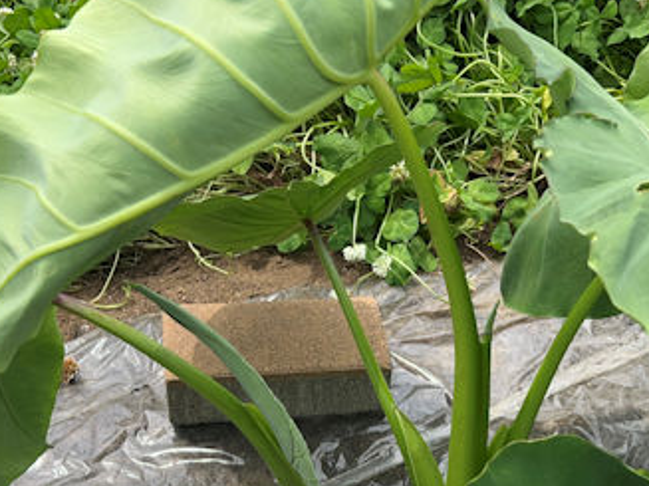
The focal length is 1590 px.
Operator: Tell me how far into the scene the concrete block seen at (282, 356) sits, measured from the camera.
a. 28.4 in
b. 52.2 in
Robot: b
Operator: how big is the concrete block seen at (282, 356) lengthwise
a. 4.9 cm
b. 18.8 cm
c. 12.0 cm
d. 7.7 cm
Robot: b
